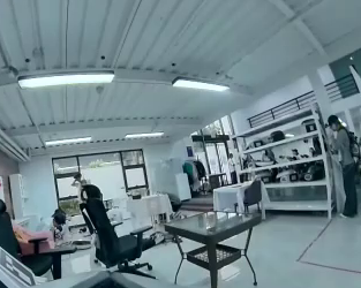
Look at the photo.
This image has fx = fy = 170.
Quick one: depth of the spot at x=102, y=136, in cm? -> About 389.2 centimeters.
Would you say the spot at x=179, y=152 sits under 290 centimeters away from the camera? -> No.
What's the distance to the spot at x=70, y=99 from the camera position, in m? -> About 2.533 meters.
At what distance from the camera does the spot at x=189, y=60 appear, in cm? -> About 270.3 centimeters.
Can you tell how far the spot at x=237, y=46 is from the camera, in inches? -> About 103.1 inches.
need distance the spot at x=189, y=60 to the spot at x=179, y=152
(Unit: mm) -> About 2745 millimeters.
